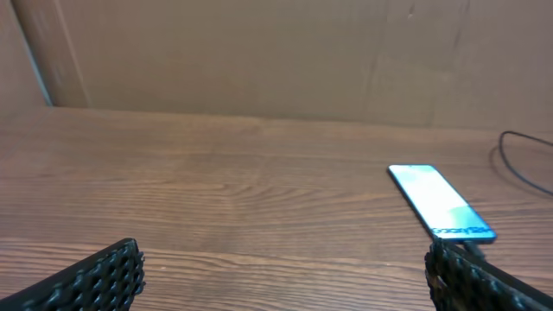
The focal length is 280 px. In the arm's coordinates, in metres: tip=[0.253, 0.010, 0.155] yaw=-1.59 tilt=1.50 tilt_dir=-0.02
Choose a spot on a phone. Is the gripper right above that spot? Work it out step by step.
Phone: at (454, 223)
Spot straight below the gripper: below the image
Error right in the image: about 0.223 m
Error up in the image: about 0.189 m
Image right, in the arm's axes = (cos(yaw), sin(yaw)) = (cos(-1.59), sin(-1.59)) = (-0.019, -1.000)
Image up, in the arm's axes = (-sin(yaw), cos(yaw)) = (1.000, -0.019)
Move = error right * image right + error up * image up = 0.223 * (-0.019, -1.000) + 0.189 * (1.000, -0.019) = (0.185, -0.227) m
Target = tip + move = (0.253, 0.010) + (0.185, -0.227) = (0.438, -0.217) m
Distance to move = sqrt(0.185^2 + (-0.227)^2) = 0.293 m
Lined up (within 0.02 m)? 0.293 >= 0.02, so no
